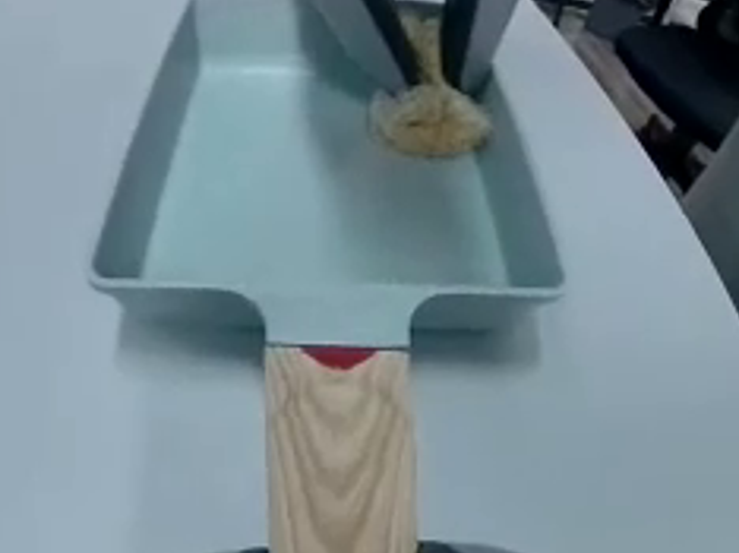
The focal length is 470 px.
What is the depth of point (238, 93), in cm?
24.1
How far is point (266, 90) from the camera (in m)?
0.245
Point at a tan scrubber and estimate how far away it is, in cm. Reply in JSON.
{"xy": [427, 121], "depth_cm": 21.0}
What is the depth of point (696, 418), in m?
0.168
